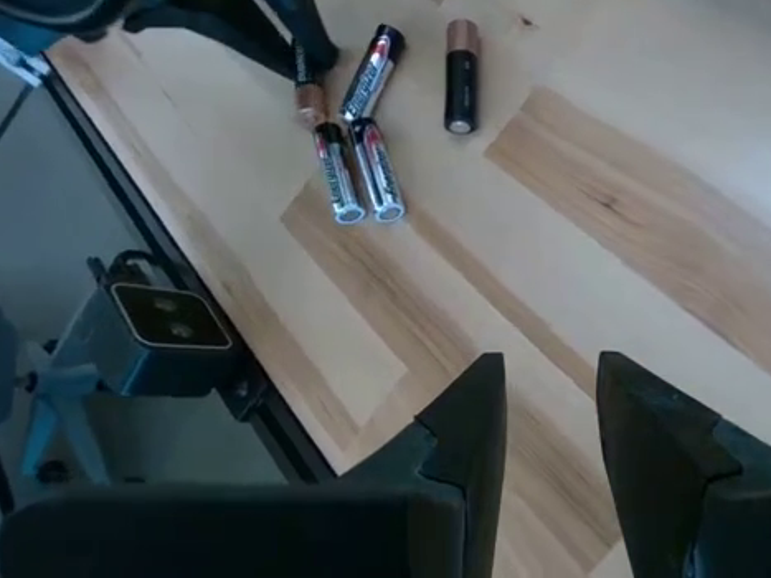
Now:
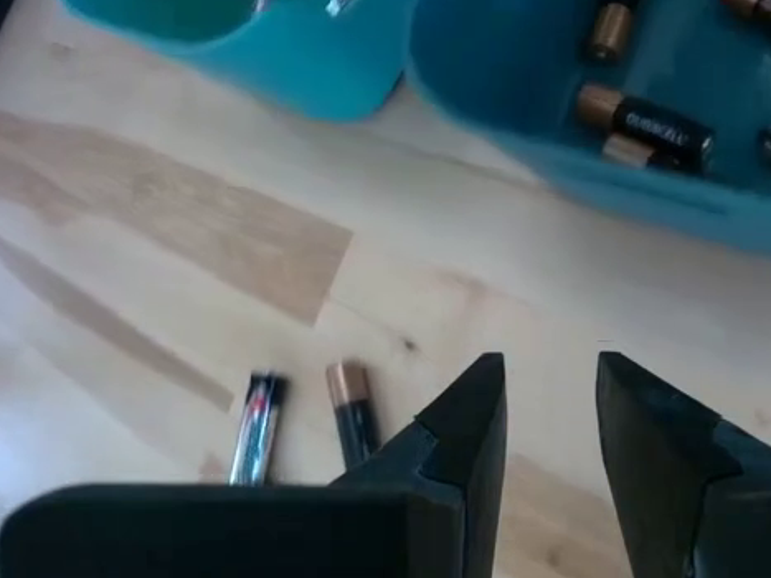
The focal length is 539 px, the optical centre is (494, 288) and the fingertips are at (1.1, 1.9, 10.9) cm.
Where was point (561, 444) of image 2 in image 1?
[659, 121]
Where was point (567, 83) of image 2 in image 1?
out of view
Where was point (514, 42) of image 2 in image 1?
out of view
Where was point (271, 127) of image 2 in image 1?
out of view
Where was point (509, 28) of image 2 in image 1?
out of view
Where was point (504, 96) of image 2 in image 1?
out of view
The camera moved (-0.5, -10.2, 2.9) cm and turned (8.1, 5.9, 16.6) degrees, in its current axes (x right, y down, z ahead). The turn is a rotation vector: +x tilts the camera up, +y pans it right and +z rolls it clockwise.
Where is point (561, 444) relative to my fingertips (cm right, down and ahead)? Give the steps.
Same point in image 1: (659, 121)
Lens distortion: small
With the camera's turn undone = (659, 121) rotated by (-8.1, -5.9, -16.6) degrees = (555, 174)
Disparity in y = 174 - 444 = -270 px
Pixels from centre = 174 - 288 = -114 px
Depth = (focal length * move down - pixels from centre * move ahead) / disparity = (539 * (-10.2) - (-114) * 2.9) / (-270) = (-5497.8 - (-330.6)) / (-270) = -5167.2 / (-270) = 19.1 cm
Right of the camera = (x - centre x) * depth / focal length = (561 - 494) * 19.1 / 539 = 2.4 cm
Down from the camera = (y - centre y) * depth / focal length = (444 - 288) * 19.1 / 539 = 5.5 cm
From the fingertips = (right, down, depth) - fingertips = (2.4, 5.5, 19.1) - (1.1, 1.9, 10.9) = (1.3, 3.6, 8.2) cm
Would closing now pinch that exact spot? no
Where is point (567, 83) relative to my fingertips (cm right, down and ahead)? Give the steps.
Same point in image 1: out of view, so can't triangulate
Depth: about 20.7 cm
Right of the camera = (x - centre x) * depth / focal length = (567 - 494) * 20.7 / 539 = 2.8 cm
Down from the camera = (y - centre y) * depth / focal length = (83 - 288) * 20.7 / 539 = -7.9 cm
From the fingertips = (right, down, depth) - fingertips = (2.8, -7.9, 20.7) - (1.1, 1.9, 10.9) = (1.7, -9.8, 9.8) cm
Would closing now pinch that exact spot? no
